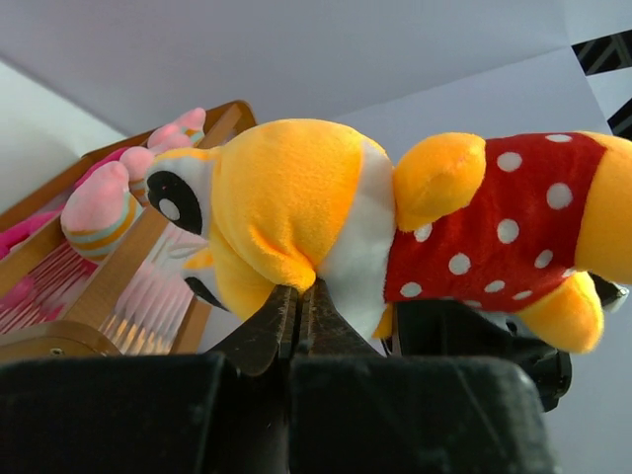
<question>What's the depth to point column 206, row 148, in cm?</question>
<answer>Around 43.3 cm.</answer>
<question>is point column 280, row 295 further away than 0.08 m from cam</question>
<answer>Yes.</answer>
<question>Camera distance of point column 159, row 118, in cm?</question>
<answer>Around 75.7 cm.</answer>
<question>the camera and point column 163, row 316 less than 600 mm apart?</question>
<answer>Yes.</answer>
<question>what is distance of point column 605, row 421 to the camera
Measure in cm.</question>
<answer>Around 52.8 cm.</answer>
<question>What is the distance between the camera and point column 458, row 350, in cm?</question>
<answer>Around 18.9 cm.</answer>
